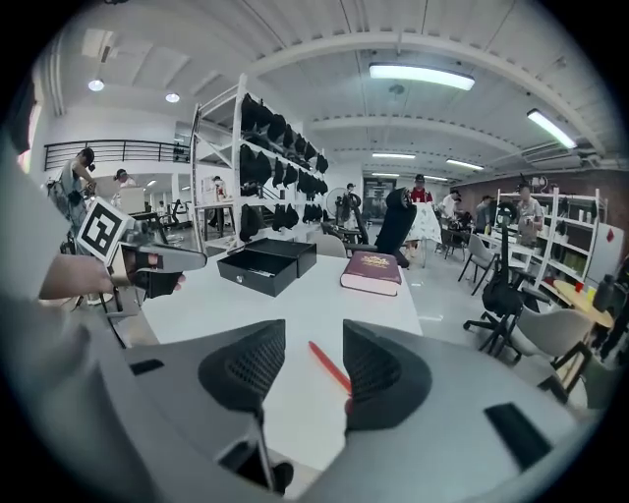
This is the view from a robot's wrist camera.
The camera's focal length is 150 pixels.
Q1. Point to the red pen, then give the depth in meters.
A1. (329, 366), 0.18 meters

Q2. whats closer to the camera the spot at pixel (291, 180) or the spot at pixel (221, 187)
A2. The spot at pixel (221, 187)

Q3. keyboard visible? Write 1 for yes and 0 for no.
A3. 0

